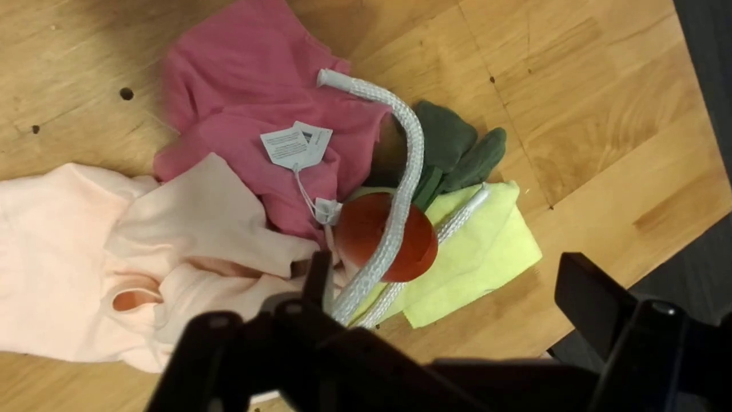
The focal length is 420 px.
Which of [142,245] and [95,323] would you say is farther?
[95,323]

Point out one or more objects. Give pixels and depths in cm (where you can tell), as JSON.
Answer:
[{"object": "plush toy", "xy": [421, 247], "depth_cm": 31.1}, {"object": "yellow-green cloth", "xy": [486, 252], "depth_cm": 37.7}, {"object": "white string", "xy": [416, 142]}, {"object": "pink cloth", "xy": [240, 109], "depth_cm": 33.4}, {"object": "cream cloth", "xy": [56, 257], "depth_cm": 32.7}]

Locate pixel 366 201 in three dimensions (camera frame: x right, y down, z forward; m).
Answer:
(-0.001, -0.005, 0.322)

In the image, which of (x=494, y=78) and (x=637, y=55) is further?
(x=637, y=55)

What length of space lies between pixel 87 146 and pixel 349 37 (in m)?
0.232

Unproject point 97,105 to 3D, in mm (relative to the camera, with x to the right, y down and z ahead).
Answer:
(-211, -81, 328)

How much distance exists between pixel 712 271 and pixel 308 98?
5.611 feet

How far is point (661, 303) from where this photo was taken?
0.117 meters

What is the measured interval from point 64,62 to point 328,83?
0.655ft

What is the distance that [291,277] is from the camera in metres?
0.305

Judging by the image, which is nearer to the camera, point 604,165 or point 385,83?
point 385,83

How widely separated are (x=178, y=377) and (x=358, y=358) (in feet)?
0.125

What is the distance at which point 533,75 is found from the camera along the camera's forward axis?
421 millimetres

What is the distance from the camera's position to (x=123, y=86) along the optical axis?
331mm

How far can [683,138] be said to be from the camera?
0.484 meters

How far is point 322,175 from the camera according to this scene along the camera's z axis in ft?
1.047

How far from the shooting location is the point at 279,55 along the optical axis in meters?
0.344

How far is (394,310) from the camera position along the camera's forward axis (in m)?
0.393
